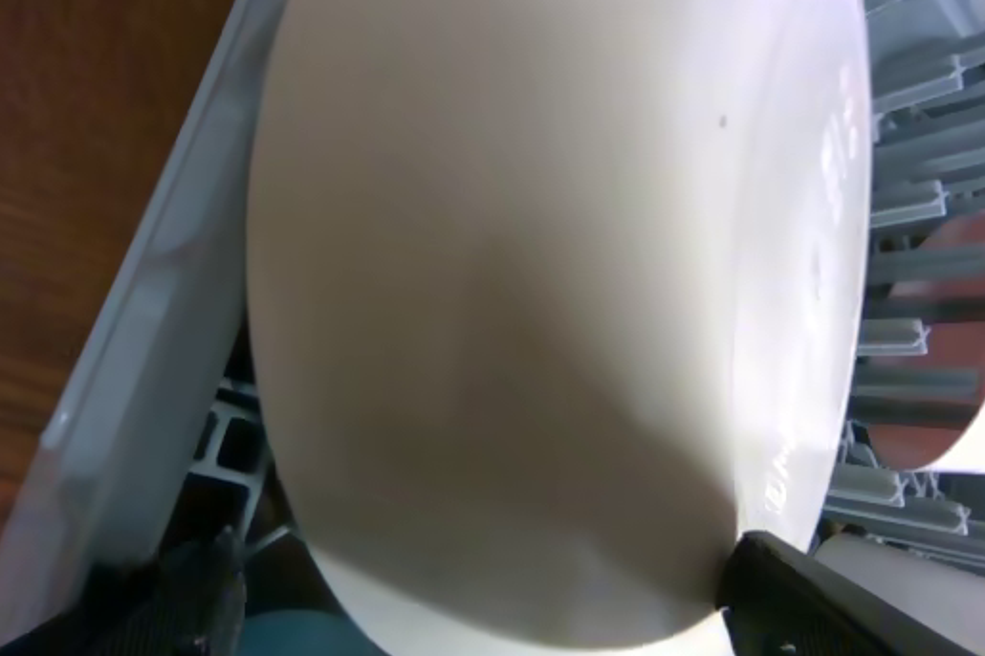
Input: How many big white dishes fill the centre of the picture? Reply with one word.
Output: One
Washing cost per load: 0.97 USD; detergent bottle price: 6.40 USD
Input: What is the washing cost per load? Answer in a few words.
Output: 0.97 USD per load
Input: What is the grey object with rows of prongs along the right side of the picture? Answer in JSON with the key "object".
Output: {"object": "dish rack"}
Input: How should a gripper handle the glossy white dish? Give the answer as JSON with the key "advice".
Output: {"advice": "Grip it firmly but gently by the edge, since it is smooth and may slip or chip, and lift it clear without knocking anything nearby."}
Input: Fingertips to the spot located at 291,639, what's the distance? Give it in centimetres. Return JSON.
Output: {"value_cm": 9.6}
